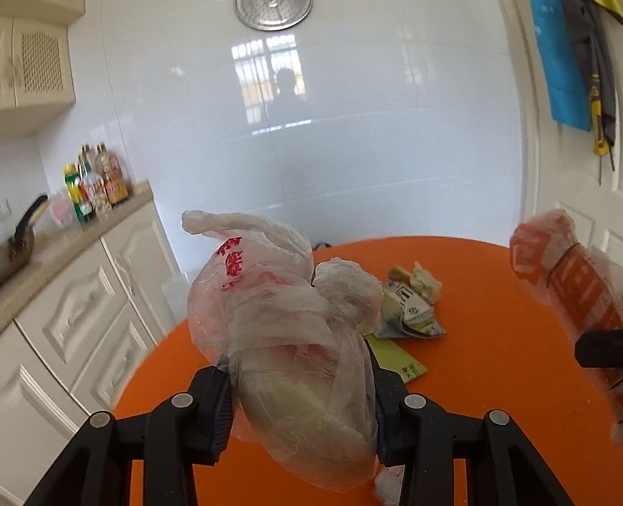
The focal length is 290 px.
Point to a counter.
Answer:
(61,242)

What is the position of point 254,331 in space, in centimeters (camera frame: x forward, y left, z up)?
(9.2, 1.8, -2.6)

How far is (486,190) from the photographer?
1.295 m

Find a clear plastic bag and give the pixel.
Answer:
(291,327)

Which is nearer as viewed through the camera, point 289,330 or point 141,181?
point 289,330

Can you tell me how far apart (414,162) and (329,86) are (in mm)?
502

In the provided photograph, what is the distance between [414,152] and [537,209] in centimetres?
72.8

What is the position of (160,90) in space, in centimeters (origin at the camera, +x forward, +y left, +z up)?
(95.5, 62.0, 68.8)

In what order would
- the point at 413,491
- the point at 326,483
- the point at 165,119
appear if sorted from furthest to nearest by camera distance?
the point at 165,119
the point at 326,483
the point at 413,491

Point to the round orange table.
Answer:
[520,388]

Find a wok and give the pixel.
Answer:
[0,267]

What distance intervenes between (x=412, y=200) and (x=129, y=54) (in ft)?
4.801

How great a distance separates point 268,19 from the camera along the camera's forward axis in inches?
33.90

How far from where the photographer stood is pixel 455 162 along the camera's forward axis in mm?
1215

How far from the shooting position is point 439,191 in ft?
4.221

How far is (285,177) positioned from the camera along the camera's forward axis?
120.5 cm

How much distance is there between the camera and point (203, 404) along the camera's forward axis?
0.242 ft

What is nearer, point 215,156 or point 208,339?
point 208,339

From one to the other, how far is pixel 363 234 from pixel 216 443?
133.7cm

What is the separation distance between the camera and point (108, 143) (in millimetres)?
1026

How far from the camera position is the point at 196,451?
0.061 meters
